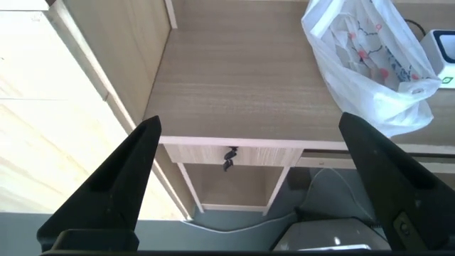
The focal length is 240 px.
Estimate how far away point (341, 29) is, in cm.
57.9
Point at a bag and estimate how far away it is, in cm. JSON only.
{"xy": [370, 64], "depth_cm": 52.4}
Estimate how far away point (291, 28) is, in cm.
61.6
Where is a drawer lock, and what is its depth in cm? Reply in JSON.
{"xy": [229, 158], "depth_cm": 46.9}
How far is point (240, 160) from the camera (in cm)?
53.3
